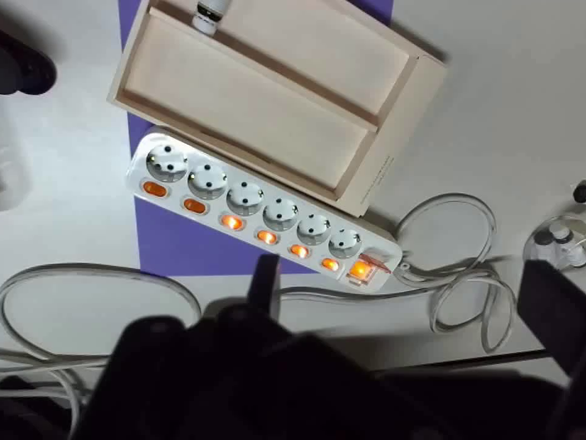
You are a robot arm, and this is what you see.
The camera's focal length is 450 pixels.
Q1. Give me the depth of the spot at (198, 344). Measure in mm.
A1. Approx. 112 millimeters.

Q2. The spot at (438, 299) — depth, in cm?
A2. Approx. 61.4 centimeters.

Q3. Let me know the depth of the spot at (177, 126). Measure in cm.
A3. Approx. 44.8 centimeters.

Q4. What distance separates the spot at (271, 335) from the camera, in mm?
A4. Approx. 105 millimeters.

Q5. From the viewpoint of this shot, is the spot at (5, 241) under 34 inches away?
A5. Yes.

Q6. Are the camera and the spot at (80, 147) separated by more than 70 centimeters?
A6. No.

